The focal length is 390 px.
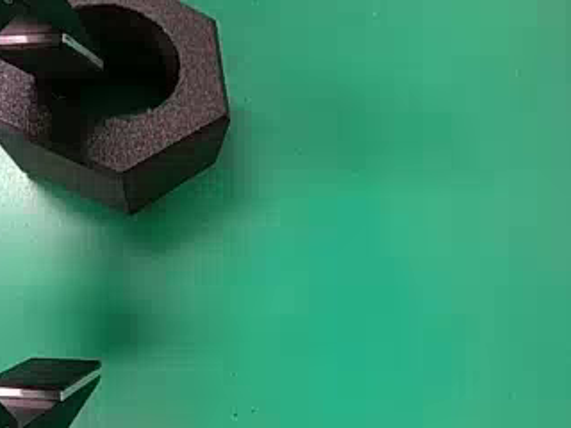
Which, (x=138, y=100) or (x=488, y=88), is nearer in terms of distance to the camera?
(x=138, y=100)

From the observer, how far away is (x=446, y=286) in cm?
24.0

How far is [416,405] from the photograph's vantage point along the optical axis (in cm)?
21.5

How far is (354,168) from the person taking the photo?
25.4 cm

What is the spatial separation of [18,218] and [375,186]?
0.687 feet

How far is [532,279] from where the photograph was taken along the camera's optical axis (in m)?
0.257

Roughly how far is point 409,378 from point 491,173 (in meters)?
0.155

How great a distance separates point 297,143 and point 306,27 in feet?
0.306

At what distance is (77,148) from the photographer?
0.167m

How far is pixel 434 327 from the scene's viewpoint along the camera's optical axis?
0.231 meters

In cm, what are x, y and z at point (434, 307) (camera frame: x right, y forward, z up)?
(9.2, 23.5, -5.8)

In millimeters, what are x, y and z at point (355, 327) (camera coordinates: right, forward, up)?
(41, 225, -67)

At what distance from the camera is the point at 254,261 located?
22.8 cm

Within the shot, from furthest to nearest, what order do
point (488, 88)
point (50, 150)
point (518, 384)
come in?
1. point (488, 88)
2. point (518, 384)
3. point (50, 150)

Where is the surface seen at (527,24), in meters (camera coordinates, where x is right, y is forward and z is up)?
(0.209, 0.328, 0.164)

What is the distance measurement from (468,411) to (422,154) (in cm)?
16.3

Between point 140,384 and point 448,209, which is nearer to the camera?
point 140,384

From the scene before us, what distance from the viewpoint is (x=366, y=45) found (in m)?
0.284

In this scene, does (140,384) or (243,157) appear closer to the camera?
(140,384)

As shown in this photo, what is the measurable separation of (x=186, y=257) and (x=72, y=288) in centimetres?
6.1

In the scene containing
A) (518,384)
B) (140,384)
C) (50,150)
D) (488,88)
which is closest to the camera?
(50,150)

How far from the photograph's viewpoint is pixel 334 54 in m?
0.276

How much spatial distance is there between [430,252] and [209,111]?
0.160 metres
